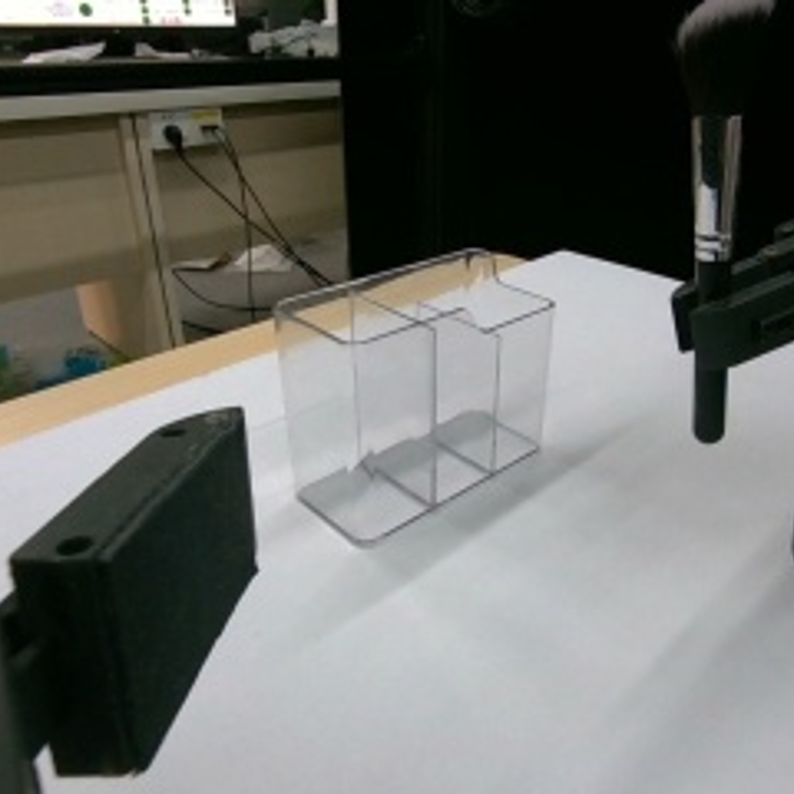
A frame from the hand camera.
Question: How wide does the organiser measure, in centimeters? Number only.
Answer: 13.3

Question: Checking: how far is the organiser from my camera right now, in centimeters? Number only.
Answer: 29.9

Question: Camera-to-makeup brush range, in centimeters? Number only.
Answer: 20.9

